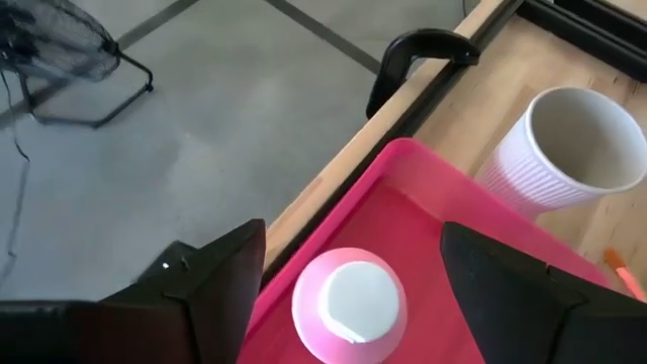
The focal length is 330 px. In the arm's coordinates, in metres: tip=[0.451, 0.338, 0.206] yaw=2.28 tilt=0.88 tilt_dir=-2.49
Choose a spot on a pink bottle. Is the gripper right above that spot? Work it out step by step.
Pink bottle: pixel (351, 304)
Spot straight below the gripper: (351, 252)
Offset right in the picture ≈ -0.001 m
Offset up in the picture ≈ -0.018 m
Picture right, in the arm's axes = (cos(yaw), sin(yaw)) = (cos(2.28), sin(2.28)) = (-0.651, 0.759)
Picture up, in the arm's axes = (-sin(yaw), cos(yaw)) = (-0.759, -0.651)
Move = offset right * picture right + offset up * picture up = -0.001 * (-0.651, 0.759) + (-0.018) * (-0.759, -0.651) = (0.014, 0.011) m
Target = tip + move = (0.451, 0.338) + (0.014, 0.011) = (0.465, 0.349) m
Length of the move = sqrt(0.014^2 + 0.011^2) = 0.018 m
Lined up (within 0.02 m)? 0.018 < 0.02, so yes
